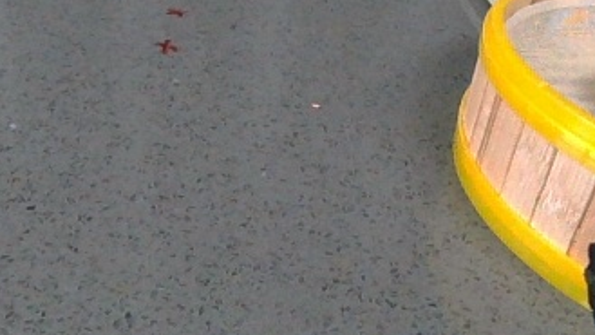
Question: How much more must the gripper move forward for its fingers to be level with the steamer basket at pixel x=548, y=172?
Answer: ~134 millimetres

Question: Left or right of the claw is the steamer basket?
Answer: Right

